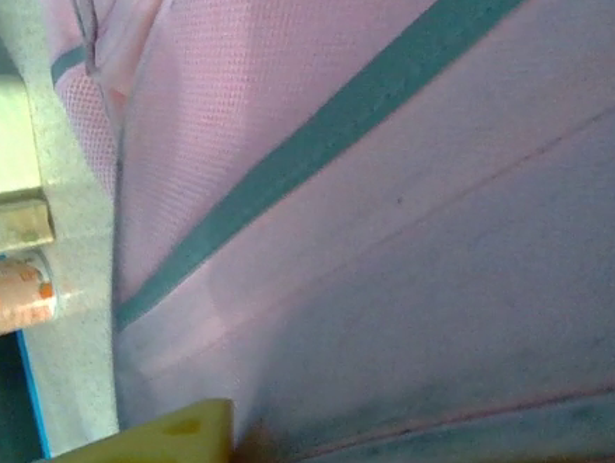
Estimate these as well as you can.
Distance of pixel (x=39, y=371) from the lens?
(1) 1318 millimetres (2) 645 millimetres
2
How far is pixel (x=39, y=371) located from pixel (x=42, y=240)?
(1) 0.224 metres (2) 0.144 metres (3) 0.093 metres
1
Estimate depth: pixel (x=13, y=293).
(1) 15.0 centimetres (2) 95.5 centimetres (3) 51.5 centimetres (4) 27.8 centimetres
3
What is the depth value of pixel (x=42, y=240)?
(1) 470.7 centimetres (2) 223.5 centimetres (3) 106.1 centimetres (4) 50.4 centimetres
4
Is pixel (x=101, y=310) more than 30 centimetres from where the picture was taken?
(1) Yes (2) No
1
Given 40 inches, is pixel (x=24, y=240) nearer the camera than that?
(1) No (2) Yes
2
